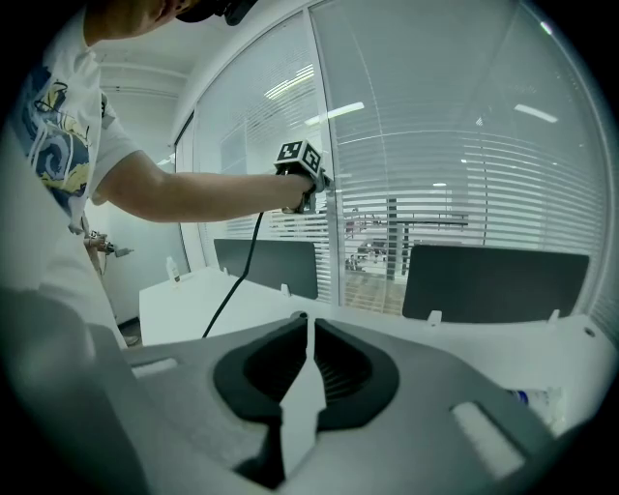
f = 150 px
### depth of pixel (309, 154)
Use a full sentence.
The camera sees pixel (309, 154) at a depth of 0.283 m.

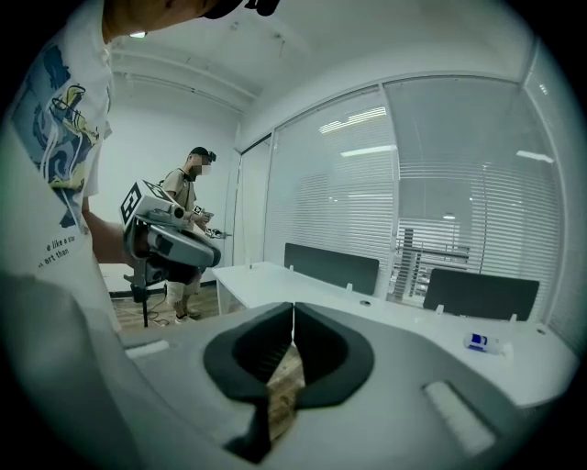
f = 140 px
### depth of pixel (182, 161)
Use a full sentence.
The camera sees pixel (182, 161) at a depth of 1.650 m.

